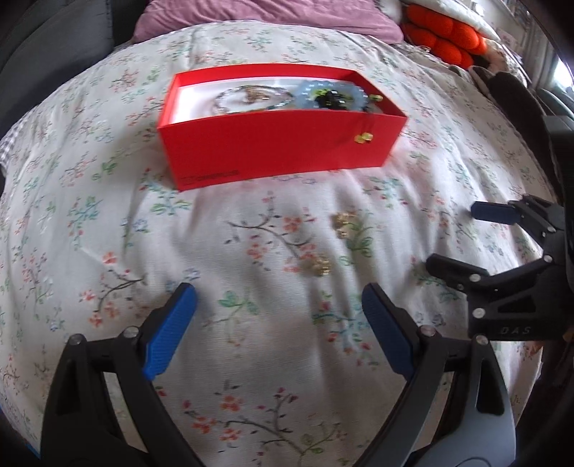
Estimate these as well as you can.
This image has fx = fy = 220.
What's the distance to the surface at (140, 163) from the camera position, in centimeters?
=> 15.3
What's the distance to the bedspread at (250, 359) from the camera position, in centimeters?
=> 9.8
What's the distance to the surface at (266, 192) from the camera position, in centimeters?
=> 15.2
What's the distance to the surface at (320, 353) from the camera position, in centimeters?
=> 10.3
What's the distance to the surface at (215, 121) from the camera position, in centimeters?
=> 11.1
